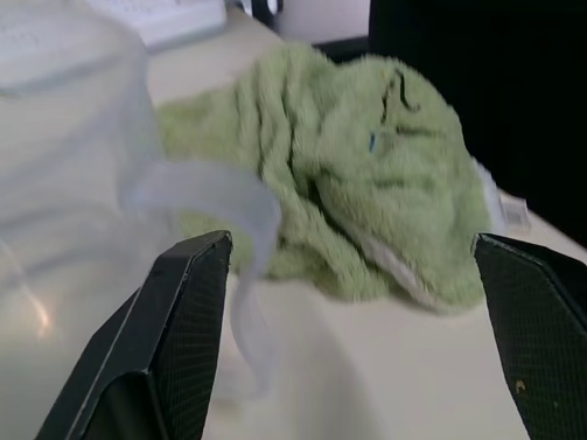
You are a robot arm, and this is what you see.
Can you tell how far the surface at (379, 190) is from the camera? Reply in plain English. I'd estimate 195 millimeters.
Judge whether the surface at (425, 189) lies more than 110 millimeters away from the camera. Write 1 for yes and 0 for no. 1
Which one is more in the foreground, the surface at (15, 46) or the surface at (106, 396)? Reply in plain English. The surface at (106, 396), it seems.
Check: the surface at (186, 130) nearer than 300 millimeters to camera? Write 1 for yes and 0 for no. 1
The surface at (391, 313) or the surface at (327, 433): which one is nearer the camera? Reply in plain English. The surface at (327, 433).
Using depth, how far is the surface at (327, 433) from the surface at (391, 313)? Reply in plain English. I get 53 millimeters.
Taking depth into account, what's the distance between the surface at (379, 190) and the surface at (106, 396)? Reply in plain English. About 156 millimeters.
